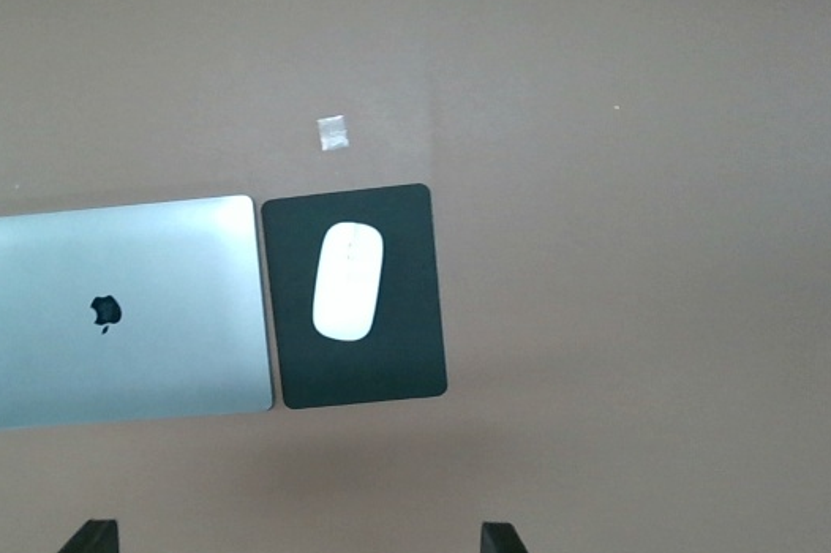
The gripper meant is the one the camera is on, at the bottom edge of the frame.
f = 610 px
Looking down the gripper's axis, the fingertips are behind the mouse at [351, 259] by 0.42 metres.
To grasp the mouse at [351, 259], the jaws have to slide right.
